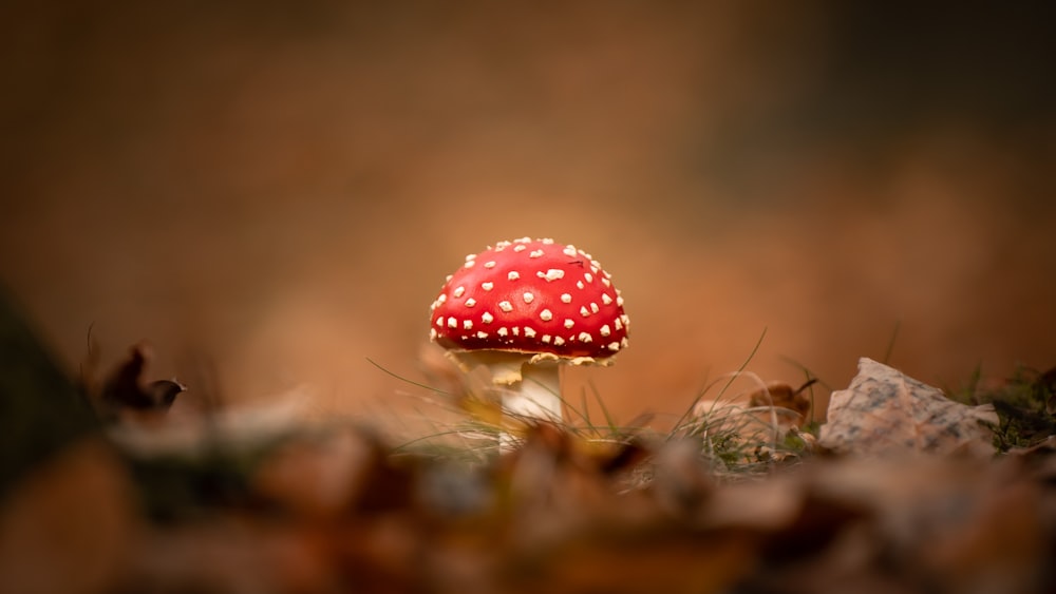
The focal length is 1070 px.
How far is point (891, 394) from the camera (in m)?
0.33
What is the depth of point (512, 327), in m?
0.44
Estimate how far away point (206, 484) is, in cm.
24.4
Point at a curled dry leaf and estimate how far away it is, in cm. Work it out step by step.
Location: (903, 417)
Opposite edges: (829, 408), (996, 423)
Span in the image = sqrt((996 - 829)**2 + (423 - 408)**2) = 168 px
True span ~ 5.1 cm
Distance from the camera = focal length * true span / span in the image = 1070 * 5.1 / 168 = 32.5 cm
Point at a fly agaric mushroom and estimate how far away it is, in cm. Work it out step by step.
Location: (529, 320)
Opposite edges: (432, 318), (628, 322)
Span in the image = sqrt((628 - 432)**2 + (322 - 318)**2) = 196 px
True span ~ 8.2 cm
Distance from the camera = focal length * true span / span in the image = 1070 * 8.2 / 196 = 44.8 cm
